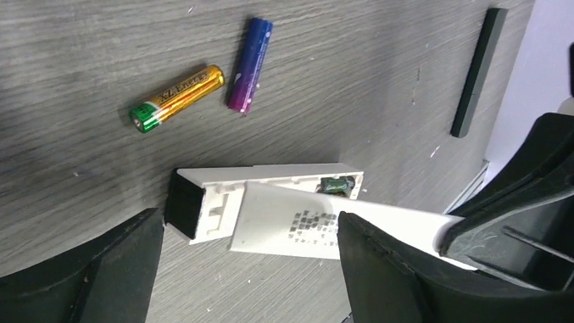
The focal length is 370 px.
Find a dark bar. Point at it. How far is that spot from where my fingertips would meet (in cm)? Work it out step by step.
Where the fingertips would meet: pixel (247, 215), depth ≈ 14.9 cm
Dark bar: pixel (479, 73), depth ≈ 42.6 cm
Forward = object depth - fingertip depth = 42.6 - 14.9 = 27.7 cm
Right of the fingertips ≈ 26.6 cm
Down from the fingertips ≈ -13.2 cm
Total distance = √(forward² + right² + down²) = √(27.7² + 26.6² + (-13.2)²) = 40.6 cm
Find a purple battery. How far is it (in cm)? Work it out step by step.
Pixel: (249, 64)
Opposite edges: (237, 110), (262, 20)
Apparent size = √((262 - 237)² + (110 - 20)²) = 93 px
Actual size ≈ 4.2 cm
Depth = focal length · actual size / apparent size = 370 · 4.2 / 93 = 16.7 cm
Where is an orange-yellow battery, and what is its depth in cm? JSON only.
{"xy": [178, 97], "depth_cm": 14.5}
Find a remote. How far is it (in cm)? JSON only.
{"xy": [216, 208], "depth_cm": 16.3}
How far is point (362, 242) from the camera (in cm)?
11.5
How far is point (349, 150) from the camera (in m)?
0.283
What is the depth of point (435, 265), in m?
0.086
